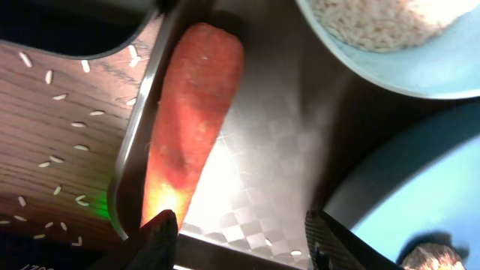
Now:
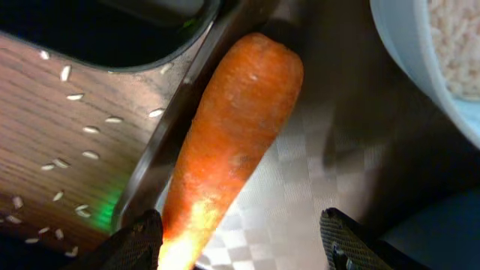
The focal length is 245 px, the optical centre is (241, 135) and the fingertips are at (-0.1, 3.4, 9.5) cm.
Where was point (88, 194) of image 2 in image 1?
[84, 185]
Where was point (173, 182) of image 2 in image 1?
[152, 155]
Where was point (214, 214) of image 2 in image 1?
[191, 177]
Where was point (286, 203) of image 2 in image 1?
[257, 166]
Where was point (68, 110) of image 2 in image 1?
[56, 110]
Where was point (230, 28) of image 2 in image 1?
[178, 21]
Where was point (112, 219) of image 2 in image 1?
[108, 204]
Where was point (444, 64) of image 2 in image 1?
[351, 24]
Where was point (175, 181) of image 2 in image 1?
[153, 154]
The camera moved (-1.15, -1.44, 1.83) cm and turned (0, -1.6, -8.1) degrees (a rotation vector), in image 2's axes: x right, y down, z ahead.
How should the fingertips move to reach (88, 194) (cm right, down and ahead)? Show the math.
Same point in image 1: (84, 185)
Lens distortion: small
With the camera's turn undone = (84, 185) rotated by (0, 1.6, 8.1) degrees = (88, 162)
Shift in y = 162 - 194 = -32 px
Pixels from centre = 162 - 135 = 27 px
Depth = (focal length * move down - pixels from centre * move ahead) / shift = (245 * (-1.44) - 27 * 1.83) / (-32) = (-352.8 - 49.41) / (-32) = -402.21 / (-32) = 12.6 cm
Right of the camera = (x - centre x) * depth / focal length = (88 - 241) * 12.6 / 245 = -7.9 cm
Down from the camera = (y - centre y) * depth / focal length = (194 - 135) * 12.6 / 245 = 3.0 cm
From the fingertips = (right, down, depth) - fingertips = (-7.9, 3.0, 12.6) - (-0.1, 3.4, 9.5) = (-7.8, -0.4, 3.1) cm
Is that point where the fingertips would close? no
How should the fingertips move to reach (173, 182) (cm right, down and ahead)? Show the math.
Same point in image 1: (152, 155)
Lens distortion: small
With the camera's turn undone = (152, 155) rotated by (0, 1.6, 8.1) degrees = (158, 143)
Shift in y = 143 - 182 = -39 px
Pixels from centre = 143 - 135 = 8 px
Depth = (focal length * move down - pixels from centre * move ahead) / shift = (245 * (-1.44) - 8 * 1.83) / (-39) = (-352.8 - 14.64) / (-39) = -367.44 / (-39) = 9.4 cm
Right of the camera = (x - centre x) * depth / focal length = (173 - 241) * 9.4 / 245 = -2.6 cm
Down from the camera = (y - centre y) * depth / focal length = (182 - 135) * 9.4 / 245 = 1.8 cm
From the fingertips = (right, down, depth) - fingertips = (-2.6, 1.8, 9.4) - (-0.1, 3.4, 9.5) = (-2.5, -1.6, -0.1) cm
Is that point where the fingertips would close? maybe
